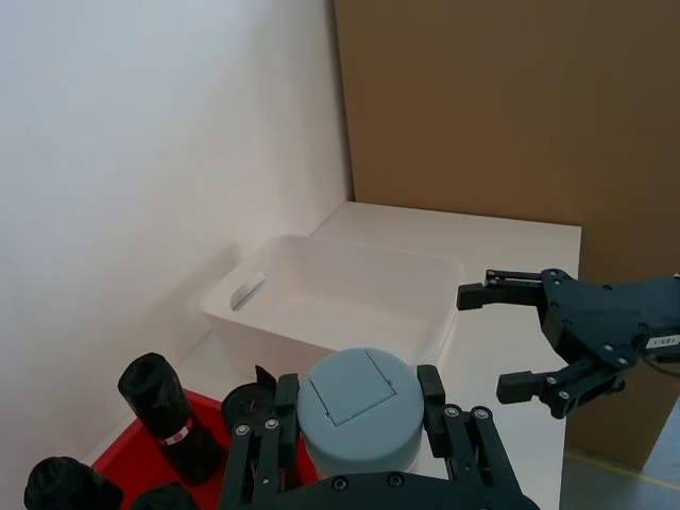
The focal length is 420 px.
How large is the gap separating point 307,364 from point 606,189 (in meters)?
0.610

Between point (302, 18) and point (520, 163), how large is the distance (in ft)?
1.545

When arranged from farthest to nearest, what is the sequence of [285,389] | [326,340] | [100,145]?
[326,340] > [100,145] > [285,389]

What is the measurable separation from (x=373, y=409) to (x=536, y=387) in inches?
4.62

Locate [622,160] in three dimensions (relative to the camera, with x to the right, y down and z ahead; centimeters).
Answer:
(46.9, -14.7, 69.3)

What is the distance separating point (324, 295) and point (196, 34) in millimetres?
409

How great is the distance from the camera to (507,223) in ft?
2.667

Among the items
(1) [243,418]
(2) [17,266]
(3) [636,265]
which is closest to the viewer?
(1) [243,418]

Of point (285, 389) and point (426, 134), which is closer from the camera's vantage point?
point (285, 389)

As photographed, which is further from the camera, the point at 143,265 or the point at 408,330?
the point at 408,330

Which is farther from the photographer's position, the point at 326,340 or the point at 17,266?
the point at 326,340

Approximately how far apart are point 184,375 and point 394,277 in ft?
1.059

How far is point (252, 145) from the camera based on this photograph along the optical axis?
2.205 ft

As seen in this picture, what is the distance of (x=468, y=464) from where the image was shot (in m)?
0.143

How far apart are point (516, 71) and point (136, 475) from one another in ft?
2.563

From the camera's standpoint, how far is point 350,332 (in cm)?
60.6

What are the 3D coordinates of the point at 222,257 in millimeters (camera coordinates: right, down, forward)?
(-185, 14, 650)

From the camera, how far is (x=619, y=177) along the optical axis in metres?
0.706

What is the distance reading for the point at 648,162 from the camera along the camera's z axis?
26.64 inches

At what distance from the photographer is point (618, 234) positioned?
2.468 ft

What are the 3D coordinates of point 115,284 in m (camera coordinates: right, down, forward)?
(-0.267, 0.042, 0.491)

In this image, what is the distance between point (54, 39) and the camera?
0.396m

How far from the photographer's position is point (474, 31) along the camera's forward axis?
0.697 meters
